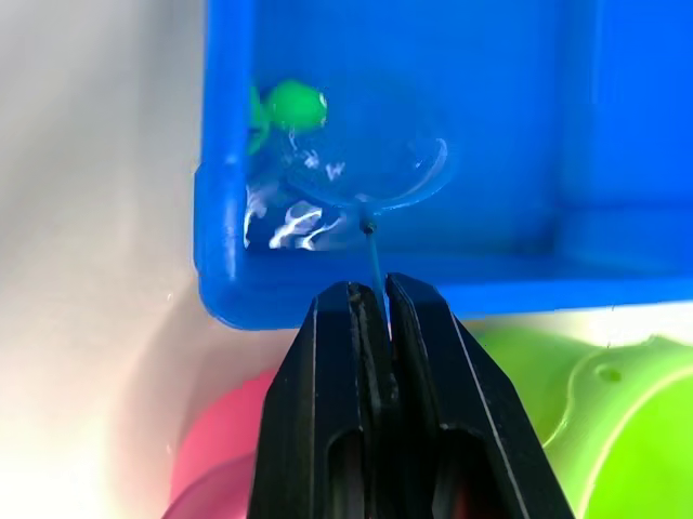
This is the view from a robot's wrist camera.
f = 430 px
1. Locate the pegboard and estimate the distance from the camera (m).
No pegboard in view.
2. Please identify which of the surface at (560, 239) and the surface at (100, 181) is nearest the camera.
The surface at (100, 181).
3. How far from the green fish at (291, 105) is the surface at (210, 395), in m?
0.134 m.
